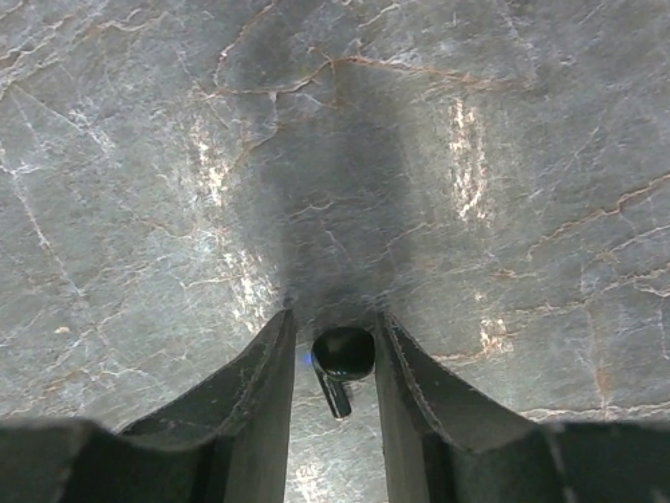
what is distance of the point at 464,183 to the camera
13.7 cm

which one closer to camera, the point at 483,388 or the point at 346,136?
the point at 346,136

What's the depth of the point at 22,7 in this frame?
12.8 cm

Say whether the point at 527,141 sits closer to the lens than the point at 256,393 does. Write 1 for yes and 0 for no.
0

Compute the norm of the vector from the point at 346,136 to the point at 483,388.
8.5 cm

